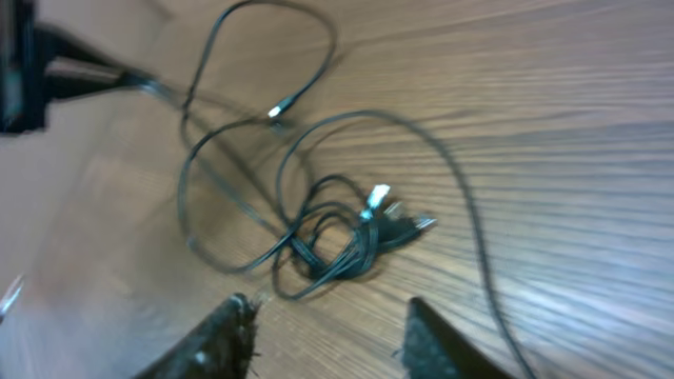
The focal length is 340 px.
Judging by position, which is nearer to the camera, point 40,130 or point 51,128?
point 40,130

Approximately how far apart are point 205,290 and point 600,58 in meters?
0.414

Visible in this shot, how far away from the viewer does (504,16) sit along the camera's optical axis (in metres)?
0.290

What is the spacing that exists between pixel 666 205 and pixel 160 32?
3.302ft

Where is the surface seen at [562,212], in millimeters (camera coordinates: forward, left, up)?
(212, -143, -15)

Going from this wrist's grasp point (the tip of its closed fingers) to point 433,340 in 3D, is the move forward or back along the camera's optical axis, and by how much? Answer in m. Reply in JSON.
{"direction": "back", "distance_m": 0.025}

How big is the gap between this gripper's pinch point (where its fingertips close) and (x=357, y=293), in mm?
186

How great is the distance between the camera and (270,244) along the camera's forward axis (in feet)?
1.152

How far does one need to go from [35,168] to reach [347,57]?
0.748 meters

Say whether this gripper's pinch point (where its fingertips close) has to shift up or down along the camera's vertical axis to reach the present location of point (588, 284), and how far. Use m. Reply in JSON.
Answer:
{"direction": "down", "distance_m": 0.020}

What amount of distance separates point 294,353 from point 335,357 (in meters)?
0.042

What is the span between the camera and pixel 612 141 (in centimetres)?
21.1

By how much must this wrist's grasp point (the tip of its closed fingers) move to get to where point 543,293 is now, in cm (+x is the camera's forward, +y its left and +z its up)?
(10.8, -12.5, -2.8)

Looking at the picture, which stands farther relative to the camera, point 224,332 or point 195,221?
point 195,221

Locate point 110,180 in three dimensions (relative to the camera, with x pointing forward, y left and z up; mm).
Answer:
(686, 453, 15)

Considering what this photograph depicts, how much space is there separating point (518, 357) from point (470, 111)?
17.9 cm

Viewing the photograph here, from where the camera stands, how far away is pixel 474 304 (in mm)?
221

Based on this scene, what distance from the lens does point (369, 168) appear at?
314mm

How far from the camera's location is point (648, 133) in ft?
0.662

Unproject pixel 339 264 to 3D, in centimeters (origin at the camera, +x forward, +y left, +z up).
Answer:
(28.0, -0.4, -6.3)

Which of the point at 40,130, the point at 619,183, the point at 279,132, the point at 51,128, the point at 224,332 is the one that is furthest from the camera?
the point at 51,128

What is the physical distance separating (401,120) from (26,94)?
27.6cm

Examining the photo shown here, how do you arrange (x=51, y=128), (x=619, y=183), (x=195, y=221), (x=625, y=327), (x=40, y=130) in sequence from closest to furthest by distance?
(x=625, y=327), (x=619, y=183), (x=40, y=130), (x=195, y=221), (x=51, y=128)

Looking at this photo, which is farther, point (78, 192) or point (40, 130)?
point (78, 192)

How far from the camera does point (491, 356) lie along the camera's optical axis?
206 mm

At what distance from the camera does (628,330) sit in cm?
17.6

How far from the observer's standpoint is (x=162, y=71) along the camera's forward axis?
751 millimetres
